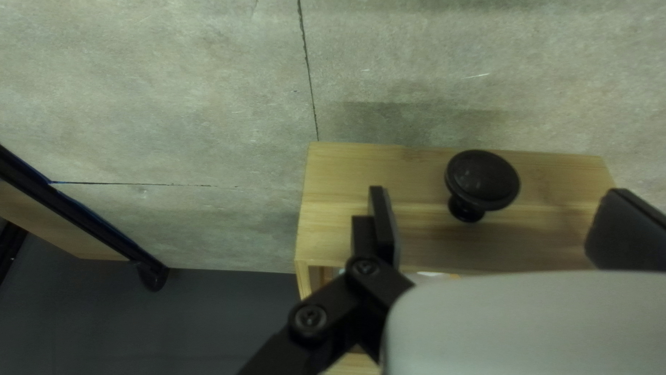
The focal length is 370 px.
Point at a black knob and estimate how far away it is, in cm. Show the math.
Position in the image: (482, 180)
Opposite edges: (463, 151), (492, 210)
Size in the image = sqrt((492 - 463)**2 + (210 - 151)**2) = 66 px
Physical size ~ 2.9 cm
Distance = focal length * physical size / size in the image = 370 * 2.9 / 66 = 16.3 cm
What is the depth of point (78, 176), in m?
0.398
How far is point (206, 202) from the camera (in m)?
0.431
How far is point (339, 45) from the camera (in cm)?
22.9
